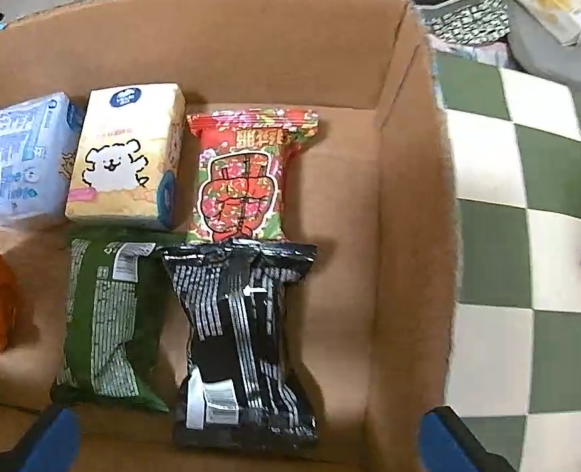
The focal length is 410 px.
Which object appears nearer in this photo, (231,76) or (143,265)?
(143,265)

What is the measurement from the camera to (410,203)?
0.659 feet

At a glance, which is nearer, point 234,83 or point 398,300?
point 398,300

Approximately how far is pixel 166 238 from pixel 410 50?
0.173m

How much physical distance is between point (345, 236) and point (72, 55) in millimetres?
219

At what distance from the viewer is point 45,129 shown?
9.50 inches

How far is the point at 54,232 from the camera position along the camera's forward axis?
10.26 inches

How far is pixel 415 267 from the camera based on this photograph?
0.185m

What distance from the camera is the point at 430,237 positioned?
0.557 ft

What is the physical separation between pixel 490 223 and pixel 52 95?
32.7cm

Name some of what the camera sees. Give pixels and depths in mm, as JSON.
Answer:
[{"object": "green bag", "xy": [114, 326], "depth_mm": 203}, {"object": "cardboard box", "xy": [411, 253], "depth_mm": 194}, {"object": "red snack bag", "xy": [248, 176], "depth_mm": 236}, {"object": "yellow bear pack", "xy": [128, 159], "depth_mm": 229}, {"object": "blue pack", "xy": [28, 166], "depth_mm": 231}, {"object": "black bag", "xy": [244, 346], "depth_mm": 205}]

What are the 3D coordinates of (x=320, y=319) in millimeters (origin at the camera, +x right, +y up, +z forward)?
(18, -50, 245)

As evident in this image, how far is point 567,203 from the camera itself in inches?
11.00

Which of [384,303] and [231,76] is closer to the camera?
[384,303]

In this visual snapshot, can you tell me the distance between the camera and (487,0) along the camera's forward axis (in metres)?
0.706

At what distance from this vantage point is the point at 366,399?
23.1cm

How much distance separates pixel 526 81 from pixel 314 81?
0.207 metres

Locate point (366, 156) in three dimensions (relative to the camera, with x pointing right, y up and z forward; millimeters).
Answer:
(52, 55, 275)
